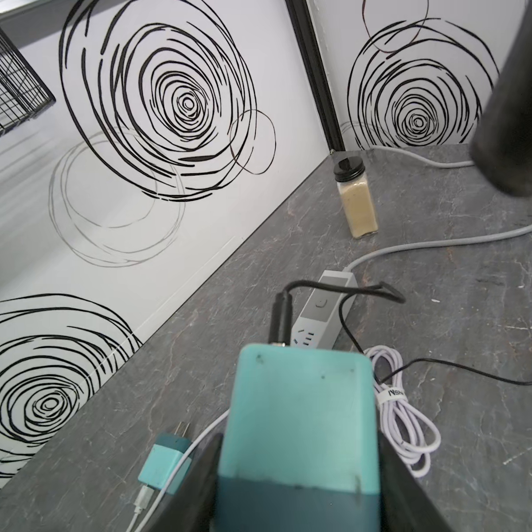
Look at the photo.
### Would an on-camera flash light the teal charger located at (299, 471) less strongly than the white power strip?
no

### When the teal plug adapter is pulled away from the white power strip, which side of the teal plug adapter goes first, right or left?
left

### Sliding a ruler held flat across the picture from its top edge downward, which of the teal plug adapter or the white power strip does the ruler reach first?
the white power strip

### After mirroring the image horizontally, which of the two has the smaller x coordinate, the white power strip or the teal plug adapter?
the white power strip

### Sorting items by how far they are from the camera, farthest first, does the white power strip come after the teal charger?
no

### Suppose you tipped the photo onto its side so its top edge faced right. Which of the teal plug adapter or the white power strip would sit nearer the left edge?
the teal plug adapter

